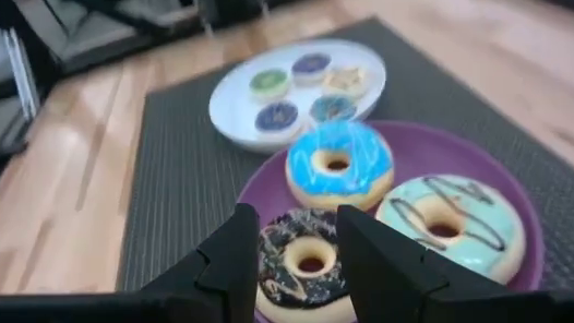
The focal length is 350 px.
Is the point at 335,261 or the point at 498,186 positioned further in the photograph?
the point at 498,186

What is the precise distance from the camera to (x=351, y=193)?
0.25 meters

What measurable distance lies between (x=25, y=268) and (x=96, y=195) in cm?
9.1

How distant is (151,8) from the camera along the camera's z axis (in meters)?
0.95

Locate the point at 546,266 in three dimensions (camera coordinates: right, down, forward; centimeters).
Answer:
(15.6, 6.4, 22.2)

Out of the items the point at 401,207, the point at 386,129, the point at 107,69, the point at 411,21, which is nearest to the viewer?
the point at 401,207

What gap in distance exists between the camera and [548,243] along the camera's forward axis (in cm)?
23.2

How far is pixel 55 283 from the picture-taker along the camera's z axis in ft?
0.96

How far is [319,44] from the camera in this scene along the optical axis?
17.84 inches

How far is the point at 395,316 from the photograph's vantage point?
0.07 m

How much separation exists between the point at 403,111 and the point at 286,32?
280 millimetres

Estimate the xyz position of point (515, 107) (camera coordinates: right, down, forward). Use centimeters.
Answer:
(20.4, -4.8, 32.7)

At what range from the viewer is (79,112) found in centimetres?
52.0

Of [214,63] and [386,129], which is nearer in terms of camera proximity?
[386,129]

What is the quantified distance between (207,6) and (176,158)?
0.38 m

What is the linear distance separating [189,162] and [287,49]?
0.20m

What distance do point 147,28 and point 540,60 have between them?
0.58m

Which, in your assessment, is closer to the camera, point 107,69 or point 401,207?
point 401,207

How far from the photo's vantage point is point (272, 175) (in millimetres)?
297

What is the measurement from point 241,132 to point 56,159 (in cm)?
25.9

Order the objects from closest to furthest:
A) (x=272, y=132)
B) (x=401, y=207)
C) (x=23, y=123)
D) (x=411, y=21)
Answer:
(x=401, y=207) → (x=272, y=132) → (x=411, y=21) → (x=23, y=123)

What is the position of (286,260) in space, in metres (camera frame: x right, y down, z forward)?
(-0.001, 0.060, 0.217)

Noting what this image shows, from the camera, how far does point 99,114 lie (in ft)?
1.64
